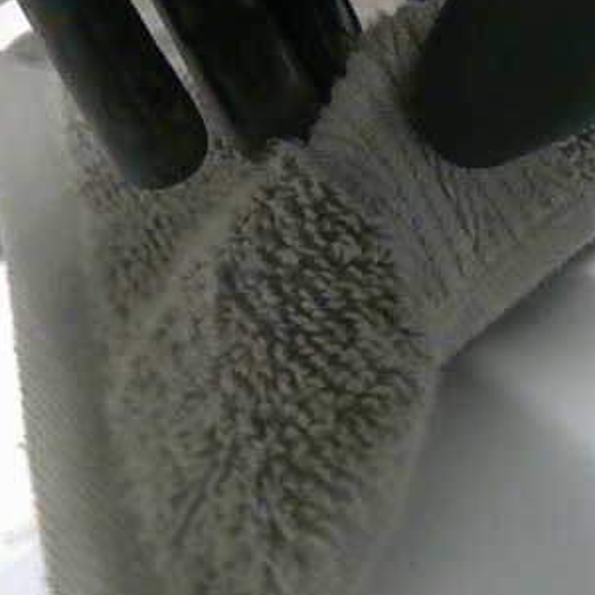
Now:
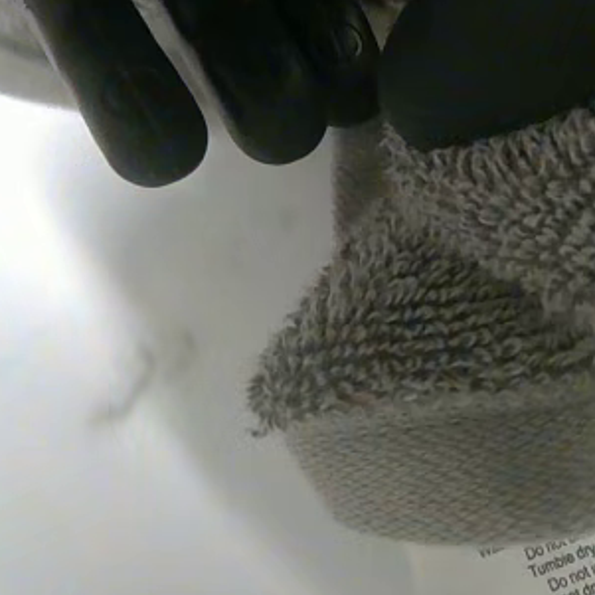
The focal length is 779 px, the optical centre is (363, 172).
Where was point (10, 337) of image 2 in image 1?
out of view
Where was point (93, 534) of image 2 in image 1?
out of view
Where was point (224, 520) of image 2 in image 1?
out of view
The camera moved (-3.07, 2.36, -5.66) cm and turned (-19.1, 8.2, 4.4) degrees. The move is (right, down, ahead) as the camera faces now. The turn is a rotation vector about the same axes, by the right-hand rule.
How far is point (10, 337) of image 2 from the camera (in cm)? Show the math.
In image 1: out of view, so can't triangulate
Estimated depth: about 17.8 cm
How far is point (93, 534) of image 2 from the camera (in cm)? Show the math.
In image 1: out of view, so can't triangulate
Estimated depth: about 14.5 cm
